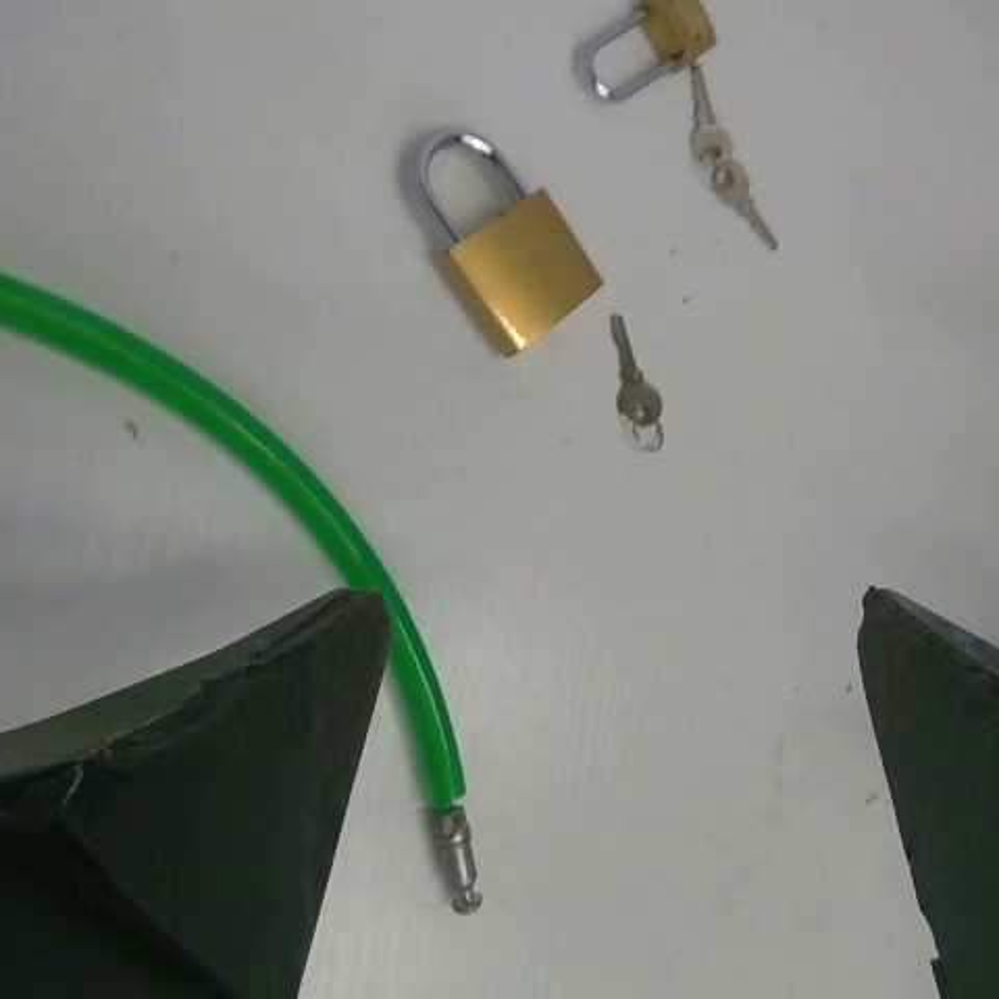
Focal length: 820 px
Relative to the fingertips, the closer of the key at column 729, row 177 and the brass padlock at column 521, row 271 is the brass padlock.
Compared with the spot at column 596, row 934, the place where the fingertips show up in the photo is higher.
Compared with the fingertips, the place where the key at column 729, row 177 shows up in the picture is higher.
